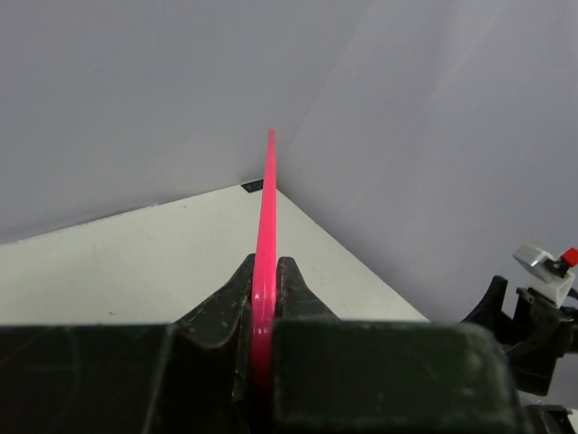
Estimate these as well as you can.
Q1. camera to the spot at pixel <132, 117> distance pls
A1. 545 mm

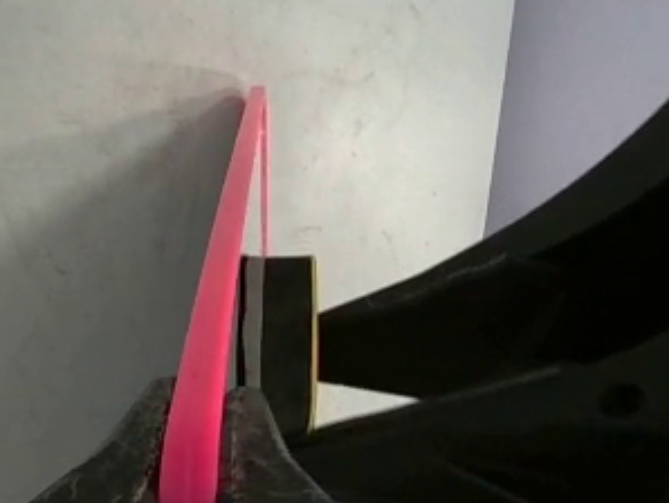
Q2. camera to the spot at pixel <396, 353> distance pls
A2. 233 mm

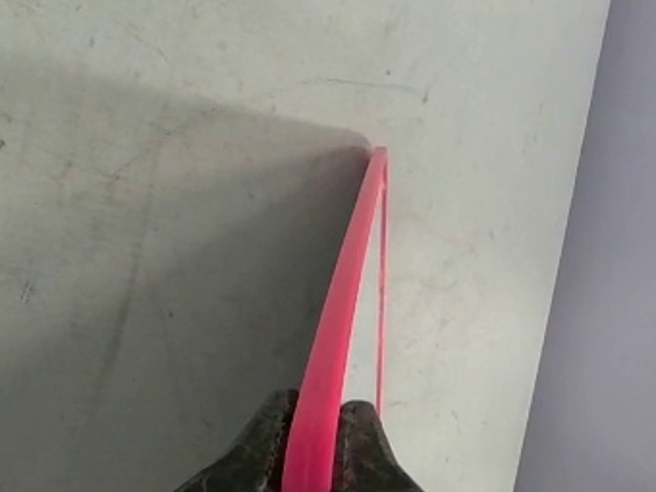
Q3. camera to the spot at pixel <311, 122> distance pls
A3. 357 mm

